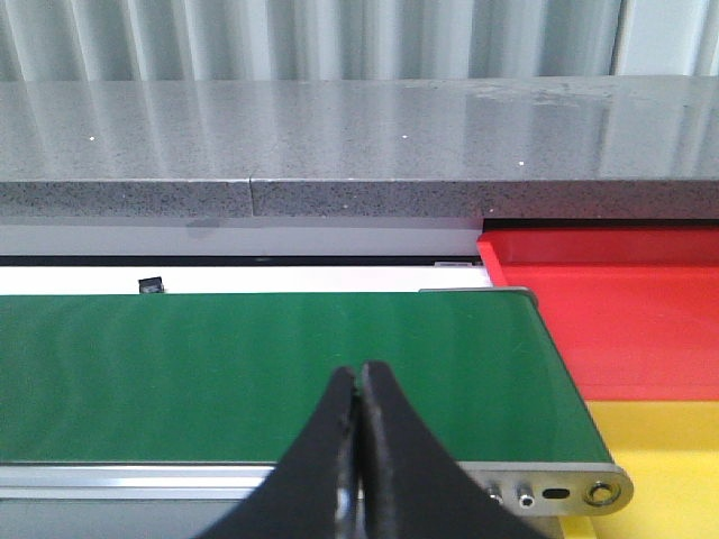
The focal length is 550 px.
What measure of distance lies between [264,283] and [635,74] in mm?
745

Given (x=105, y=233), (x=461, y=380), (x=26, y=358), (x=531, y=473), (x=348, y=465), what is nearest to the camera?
(x=348, y=465)

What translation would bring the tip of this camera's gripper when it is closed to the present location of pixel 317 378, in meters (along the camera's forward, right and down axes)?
(0.182, -0.024, 0.034)

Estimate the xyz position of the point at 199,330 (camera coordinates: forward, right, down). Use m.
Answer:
(0.342, -0.096, 0.046)

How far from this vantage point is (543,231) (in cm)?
53.0

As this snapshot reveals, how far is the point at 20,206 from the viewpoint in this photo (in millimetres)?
533

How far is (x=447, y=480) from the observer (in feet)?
0.237

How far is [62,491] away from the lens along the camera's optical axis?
0.828 feet

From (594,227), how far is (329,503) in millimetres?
517

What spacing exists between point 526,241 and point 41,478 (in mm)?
433

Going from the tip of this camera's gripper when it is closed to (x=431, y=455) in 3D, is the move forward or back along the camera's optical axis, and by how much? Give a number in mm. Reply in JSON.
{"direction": "back", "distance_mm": 38}

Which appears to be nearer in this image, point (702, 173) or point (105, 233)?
point (702, 173)

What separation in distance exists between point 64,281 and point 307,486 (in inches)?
21.92

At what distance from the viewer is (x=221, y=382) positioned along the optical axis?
0.298 m

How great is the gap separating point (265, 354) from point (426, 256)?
28.5 cm

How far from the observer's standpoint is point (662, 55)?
905 mm

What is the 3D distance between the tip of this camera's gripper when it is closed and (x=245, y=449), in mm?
159

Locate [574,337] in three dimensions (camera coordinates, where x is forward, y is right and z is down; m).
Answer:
(0.438, 0.173, 0.064)

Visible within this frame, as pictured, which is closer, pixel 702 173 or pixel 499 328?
pixel 499 328

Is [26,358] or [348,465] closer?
[348,465]

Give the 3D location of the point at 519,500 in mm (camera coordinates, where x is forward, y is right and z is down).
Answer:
(241, 71, 105)

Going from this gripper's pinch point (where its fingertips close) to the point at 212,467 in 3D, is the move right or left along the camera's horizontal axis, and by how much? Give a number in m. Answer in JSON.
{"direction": "left", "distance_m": 0.067}

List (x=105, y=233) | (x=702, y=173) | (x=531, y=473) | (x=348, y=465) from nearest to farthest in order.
1. (x=348, y=465)
2. (x=531, y=473)
3. (x=702, y=173)
4. (x=105, y=233)

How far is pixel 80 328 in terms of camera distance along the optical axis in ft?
1.143

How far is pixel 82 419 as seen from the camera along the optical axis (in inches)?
10.87

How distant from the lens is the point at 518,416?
270 mm

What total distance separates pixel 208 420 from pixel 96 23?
914 millimetres
